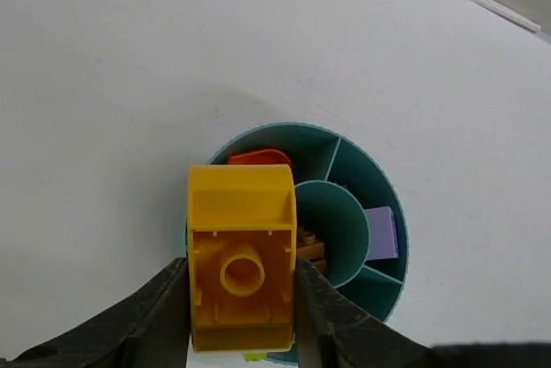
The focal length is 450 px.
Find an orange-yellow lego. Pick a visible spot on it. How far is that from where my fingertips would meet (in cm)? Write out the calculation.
Where the fingertips would meet: at (240, 268), depth ≈ 14.9 cm
Orange-yellow lego: at (240, 207), depth ≈ 13.1 cm
Ahead = object depth - fingertip depth = 13.1 - 14.9 = -1.8 cm
Right of the fingertips ≈ 0.1 cm
Down from the fingertips ≈ -2.0 cm
Distance = √(ahead² + right² + down²) = √((-1.8)² + 0.1² + (-2.0)²) = 2.7 cm
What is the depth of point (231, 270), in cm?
13.7
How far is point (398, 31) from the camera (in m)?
0.44
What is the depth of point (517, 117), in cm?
47.3
